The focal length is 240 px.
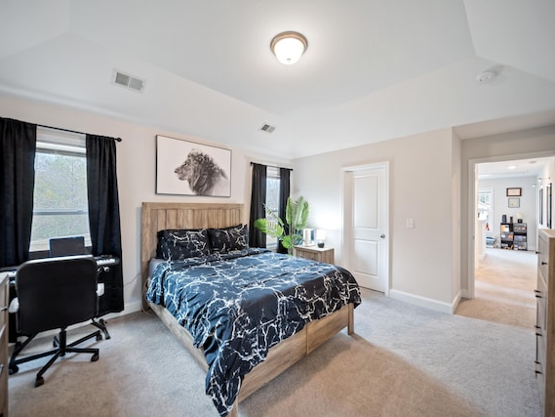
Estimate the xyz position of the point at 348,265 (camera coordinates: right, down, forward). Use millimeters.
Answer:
(1277, 1016, 4245)

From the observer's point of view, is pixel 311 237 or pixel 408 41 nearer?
pixel 408 41

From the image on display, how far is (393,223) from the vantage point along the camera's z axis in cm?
364

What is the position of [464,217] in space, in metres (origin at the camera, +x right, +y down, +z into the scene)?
(2.87, 0.14, 3.63)

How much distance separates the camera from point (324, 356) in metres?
2.16

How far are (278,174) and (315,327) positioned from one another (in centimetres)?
326

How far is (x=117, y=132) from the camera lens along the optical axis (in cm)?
295

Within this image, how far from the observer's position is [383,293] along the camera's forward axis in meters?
3.79

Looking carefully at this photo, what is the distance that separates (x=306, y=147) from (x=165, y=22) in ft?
10.2

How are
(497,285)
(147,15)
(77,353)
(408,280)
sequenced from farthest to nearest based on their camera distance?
(497,285)
(408,280)
(77,353)
(147,15)

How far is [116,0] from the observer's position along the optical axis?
66.1 inches

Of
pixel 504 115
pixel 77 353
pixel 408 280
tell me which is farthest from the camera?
pixel 408 280

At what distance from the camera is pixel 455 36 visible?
6.48 ft

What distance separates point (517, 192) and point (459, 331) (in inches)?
308

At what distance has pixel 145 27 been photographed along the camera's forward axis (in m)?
1.93

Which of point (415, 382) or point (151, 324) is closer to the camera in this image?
point (415, 382)

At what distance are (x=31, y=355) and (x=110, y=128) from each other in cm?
242

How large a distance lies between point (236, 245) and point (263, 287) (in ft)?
5.26

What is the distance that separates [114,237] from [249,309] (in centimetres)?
214

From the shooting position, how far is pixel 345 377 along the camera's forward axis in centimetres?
191

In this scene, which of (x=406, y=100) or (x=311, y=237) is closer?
(x=406, y=100)

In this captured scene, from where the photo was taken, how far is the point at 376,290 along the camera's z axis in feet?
12.8

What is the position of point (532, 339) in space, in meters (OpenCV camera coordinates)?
(2.62, 1.35, 2.44)
